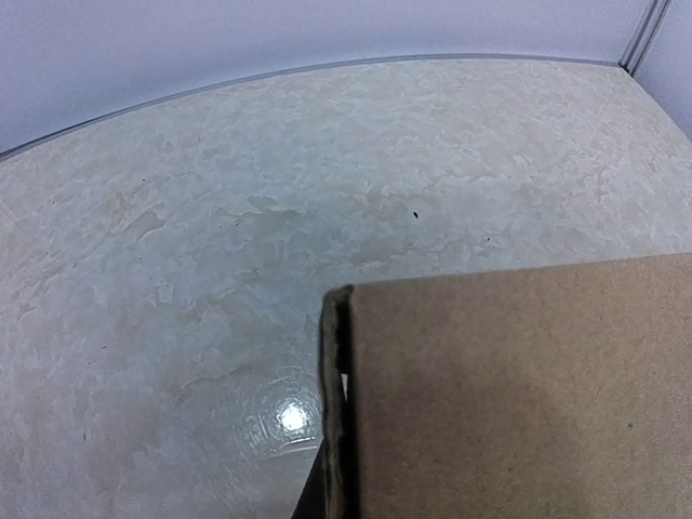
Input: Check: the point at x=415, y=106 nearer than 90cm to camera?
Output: Yes
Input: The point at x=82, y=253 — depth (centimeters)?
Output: About 29.7cm
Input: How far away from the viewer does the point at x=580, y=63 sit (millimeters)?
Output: About 497mm
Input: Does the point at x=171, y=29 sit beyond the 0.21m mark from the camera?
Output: Yes
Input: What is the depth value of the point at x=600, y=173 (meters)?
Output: About 0.363m
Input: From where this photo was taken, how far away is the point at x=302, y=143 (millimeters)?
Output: About 365mm
